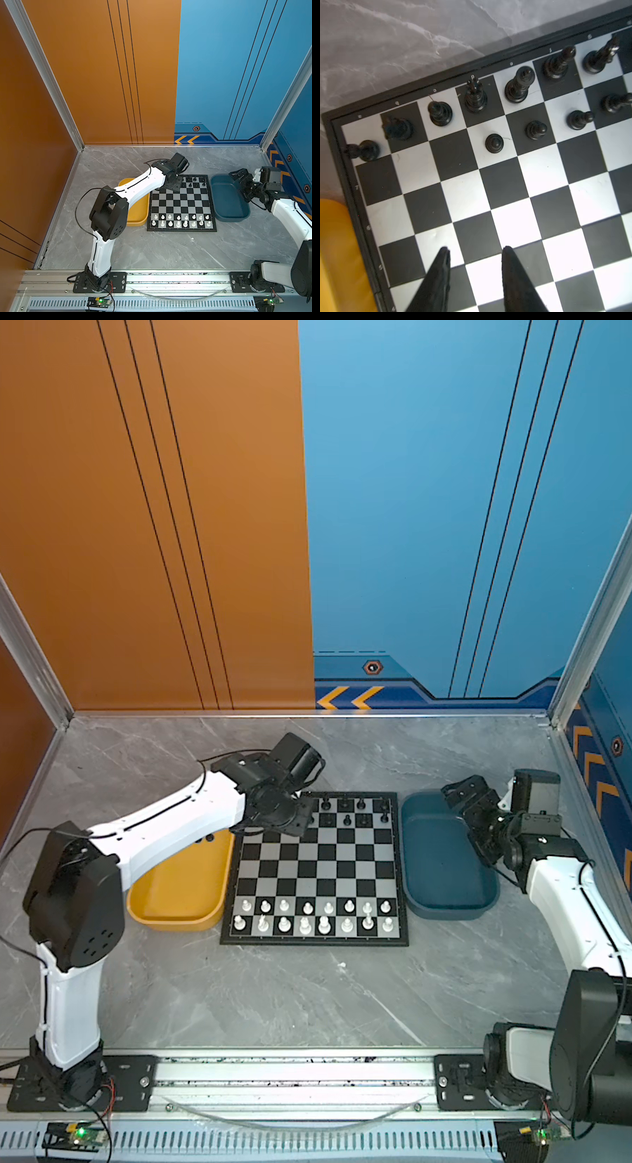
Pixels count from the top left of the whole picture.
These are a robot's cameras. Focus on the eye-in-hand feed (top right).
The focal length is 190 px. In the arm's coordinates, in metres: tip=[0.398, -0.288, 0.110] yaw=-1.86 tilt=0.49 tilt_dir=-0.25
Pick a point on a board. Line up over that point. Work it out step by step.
Board: pixel (543, 170)
Going straight down, the gripper lands at: (477, 211)
Error right in the picture ≈ 0.059 m
Error up in the picture ≈ 0.033 m
Picture right, in the arm's axes = (cos(yaw), sin(yaw)) = (cos(-1.86), sin(-1.86)) = (-0.285, -0.958)
Picture up, in the arm's axes = (-sin(yaw), cos(yaw)) = (0.958, -0.285)
Move = error right × picture right + error up × picture up = 0.059 × (-0.285, -0.958) + 0.033 × (0.958, -0.285) = (0.015, -0.066) m
Goal = tip + move = (0.398, -0.288) + (0.015, -0.066) = (0.413, -0.354) m
Distance to move = √(0.015² + (-0.066)²) = 0.068 m
Lined up to begin with (within 0.02 m)? 0.068 ≥ 0.02, so no
